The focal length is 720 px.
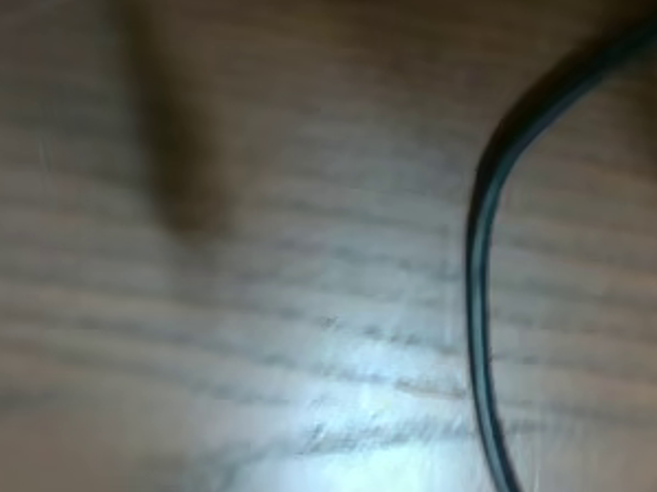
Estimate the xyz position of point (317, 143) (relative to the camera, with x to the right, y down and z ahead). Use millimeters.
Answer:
(-1, -18, 129)

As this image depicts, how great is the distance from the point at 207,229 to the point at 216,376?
0.030 meters

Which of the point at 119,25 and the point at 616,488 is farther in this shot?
the point at 616,488

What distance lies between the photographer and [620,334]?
13.8 centimetres

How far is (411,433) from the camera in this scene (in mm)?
148

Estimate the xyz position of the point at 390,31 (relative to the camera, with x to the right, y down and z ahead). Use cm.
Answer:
(1.1, -3.6, 12.2)

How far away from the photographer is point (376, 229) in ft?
0.438

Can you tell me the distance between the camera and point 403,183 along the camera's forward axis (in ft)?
0.428

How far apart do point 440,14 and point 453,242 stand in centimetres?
4.0

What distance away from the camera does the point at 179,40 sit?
0.409 ft

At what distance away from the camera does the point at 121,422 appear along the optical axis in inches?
5.87

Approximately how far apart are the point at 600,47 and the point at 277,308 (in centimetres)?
7.6

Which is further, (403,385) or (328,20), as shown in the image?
(403,385)

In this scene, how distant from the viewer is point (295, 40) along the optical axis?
12.4 centimetres

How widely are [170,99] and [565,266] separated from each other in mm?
77

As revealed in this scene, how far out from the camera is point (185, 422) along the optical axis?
5.86 inches

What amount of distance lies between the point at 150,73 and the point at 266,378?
6.0 cm

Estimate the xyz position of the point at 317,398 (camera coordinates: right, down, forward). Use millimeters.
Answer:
(-2, 31, 146)

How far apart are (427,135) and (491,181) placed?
14mm

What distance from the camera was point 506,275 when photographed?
0.444ft
